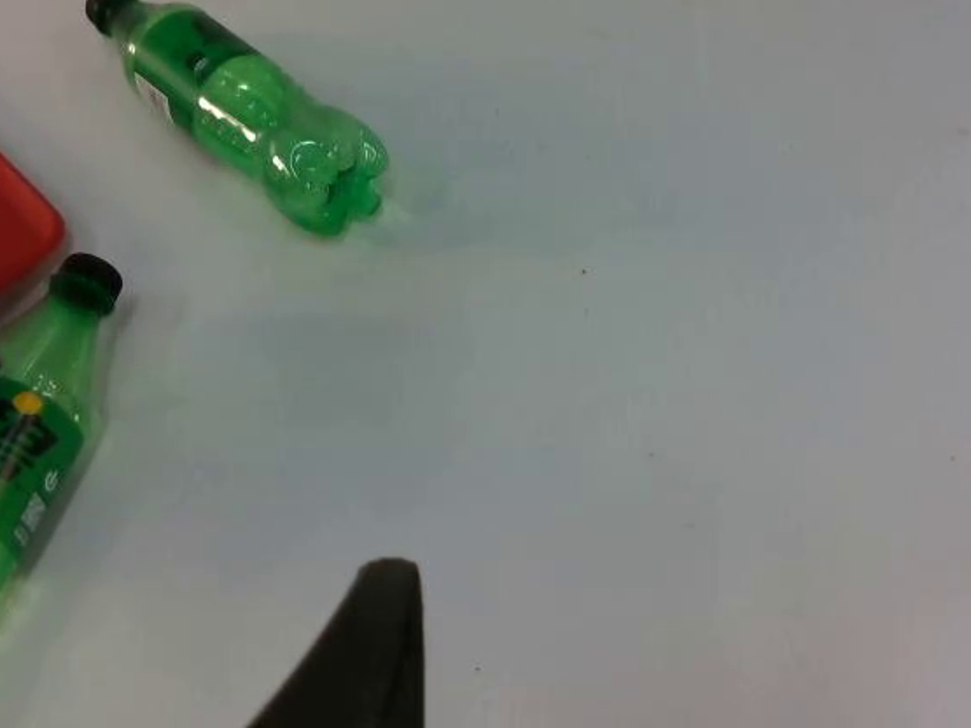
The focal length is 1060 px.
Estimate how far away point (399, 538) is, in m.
0.440
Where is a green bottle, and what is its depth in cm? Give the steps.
Position in the image: (317, 160)
Edges: (202, 146), (264, 57)
Apparent size = √((264 − 202)² + (146 − 57)²) = 108 px
Physical size ≈ 5.7 cm
Depth = focal length × physical size ÷ apparent size = 1060 × 5.7 ÷ 108 = 55.9 cm
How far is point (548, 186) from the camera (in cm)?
57.3
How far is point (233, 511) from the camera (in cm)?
45.2
